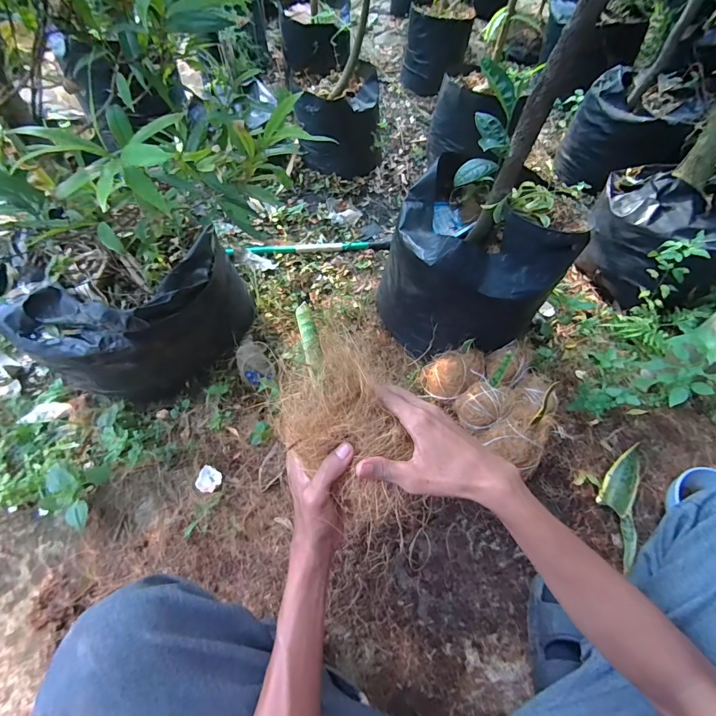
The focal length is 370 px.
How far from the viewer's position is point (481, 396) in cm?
66.6

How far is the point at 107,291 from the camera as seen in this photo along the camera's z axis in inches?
25.98

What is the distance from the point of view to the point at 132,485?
681mm

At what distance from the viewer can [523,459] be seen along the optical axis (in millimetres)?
615

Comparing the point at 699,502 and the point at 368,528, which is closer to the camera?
the point at 699,502

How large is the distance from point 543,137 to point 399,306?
1335 millimetres

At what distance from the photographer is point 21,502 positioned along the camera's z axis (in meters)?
0.662

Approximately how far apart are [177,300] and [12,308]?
0.821 ft

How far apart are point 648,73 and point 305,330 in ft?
4.853

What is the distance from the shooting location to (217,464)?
0.700m

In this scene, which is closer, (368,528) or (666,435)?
(368,528)

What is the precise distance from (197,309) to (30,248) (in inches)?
12.01

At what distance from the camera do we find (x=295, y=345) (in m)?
0.849

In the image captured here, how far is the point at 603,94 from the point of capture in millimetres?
1069

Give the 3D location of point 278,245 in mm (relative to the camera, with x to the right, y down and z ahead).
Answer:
(-222, -319, 1036)

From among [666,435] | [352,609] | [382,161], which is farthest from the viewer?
[382,161]

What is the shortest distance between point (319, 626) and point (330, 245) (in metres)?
0.887

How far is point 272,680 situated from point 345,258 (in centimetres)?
88.0

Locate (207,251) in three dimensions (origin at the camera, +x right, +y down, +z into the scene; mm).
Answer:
(-279, -201, 697)

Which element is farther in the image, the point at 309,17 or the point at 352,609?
the point at 309,17

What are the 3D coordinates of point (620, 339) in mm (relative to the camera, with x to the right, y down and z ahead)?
(610, -45, 846)

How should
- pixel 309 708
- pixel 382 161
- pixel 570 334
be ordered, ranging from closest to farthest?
pixel 309 708 → pixel 570 334 → pixel 382 161

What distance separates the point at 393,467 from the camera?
0.328 metres
